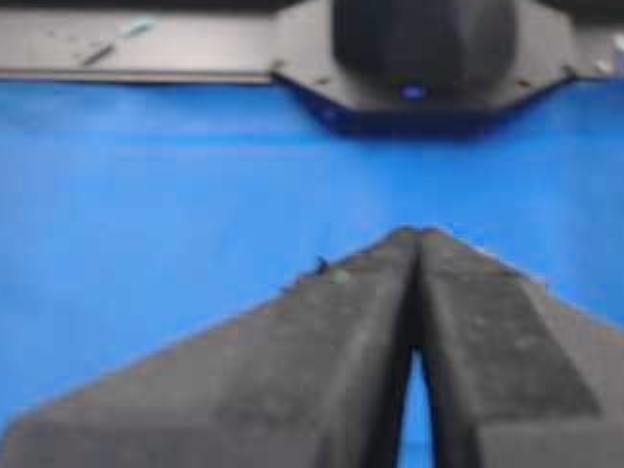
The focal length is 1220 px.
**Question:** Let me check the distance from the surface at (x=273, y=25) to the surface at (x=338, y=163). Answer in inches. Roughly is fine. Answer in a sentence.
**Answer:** The real-world distance between the surface at (x=273, y=25) and the surface at (x=338, y=163) is approximately 8 inches.

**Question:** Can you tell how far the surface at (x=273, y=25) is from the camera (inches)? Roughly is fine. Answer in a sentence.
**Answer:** Relative to the camera, the surface at (x=273, y=25) sits at a depth of 35 inches.

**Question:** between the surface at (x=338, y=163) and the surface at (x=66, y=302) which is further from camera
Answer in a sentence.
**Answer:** Between the surface at (x=338, y=163) and the surface at (x=66, y=302), the one lying at greater depth is the surface at (x=338, y=163).

